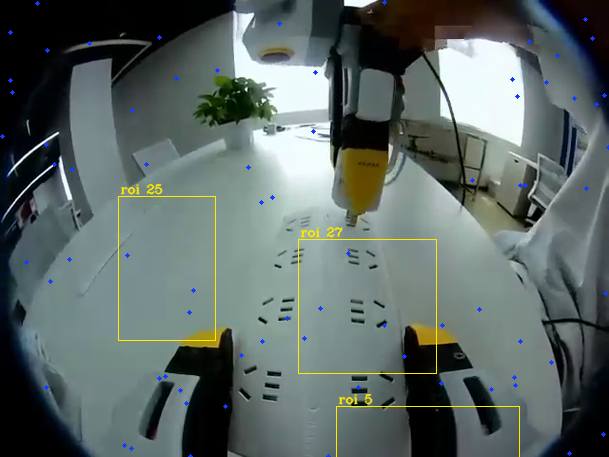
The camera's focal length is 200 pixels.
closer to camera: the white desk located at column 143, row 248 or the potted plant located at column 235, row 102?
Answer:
It looks like the white desk is nearer.
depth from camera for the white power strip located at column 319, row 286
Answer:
I'd say 122 mm.
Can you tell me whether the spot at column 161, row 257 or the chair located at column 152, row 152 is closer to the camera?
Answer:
the spot at column 161, row 257
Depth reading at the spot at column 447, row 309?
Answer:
Looks like 125 mm.
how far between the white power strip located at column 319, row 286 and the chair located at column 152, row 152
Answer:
I get 1530 mm.
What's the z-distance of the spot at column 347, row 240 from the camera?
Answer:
Roughly 158 mm from the viewpoint.
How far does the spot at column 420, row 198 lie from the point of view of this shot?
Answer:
I'd say 274 mm.
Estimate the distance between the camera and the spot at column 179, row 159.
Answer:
Roughly 946 mm.
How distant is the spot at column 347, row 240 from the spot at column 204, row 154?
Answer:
approx 979 mm
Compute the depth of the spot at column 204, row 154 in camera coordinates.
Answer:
833 mm.
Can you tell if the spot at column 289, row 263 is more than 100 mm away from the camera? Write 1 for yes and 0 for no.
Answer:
1
